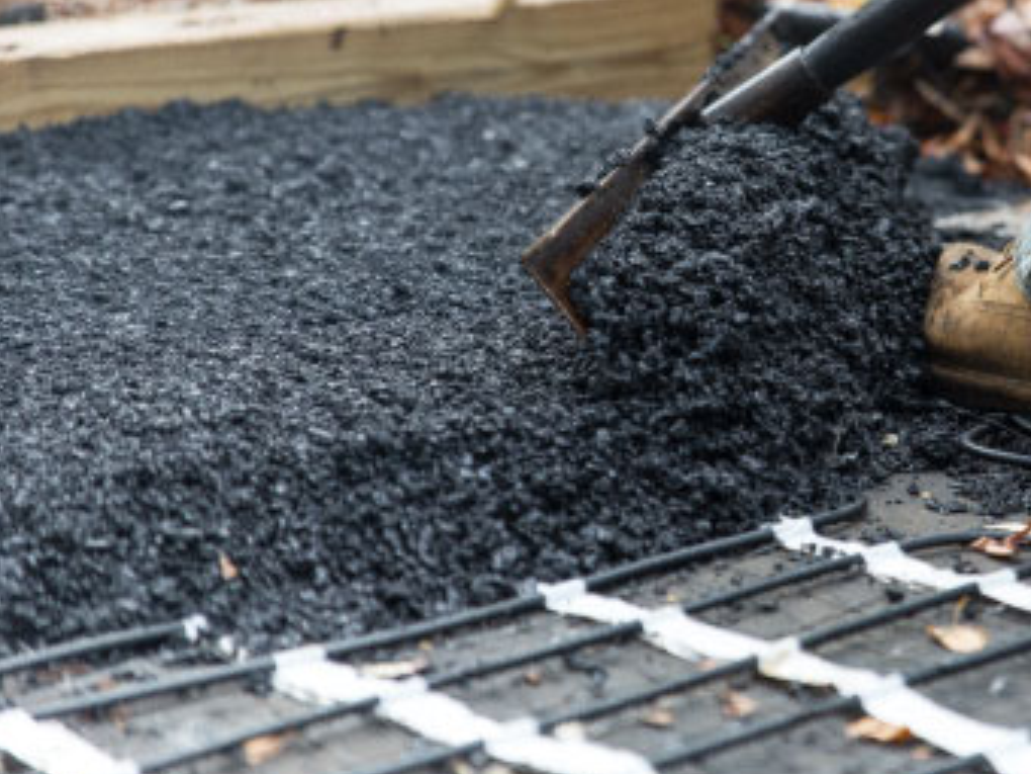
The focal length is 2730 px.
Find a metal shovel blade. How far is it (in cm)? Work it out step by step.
Position in the image: (644, 156)
Opposite edges: (538, 283), (799, 7)
Size in the image = sqrt((799 - 538)^2 + (283 - 7)^2) = 380 px
Real size: about 32.6 cm
Depth = focal length * real size / size in the image = 2730 * 32.6 / 380 = 234.2 cm
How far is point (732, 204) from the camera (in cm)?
229.2
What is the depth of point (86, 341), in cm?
229.6
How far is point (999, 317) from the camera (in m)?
2.32
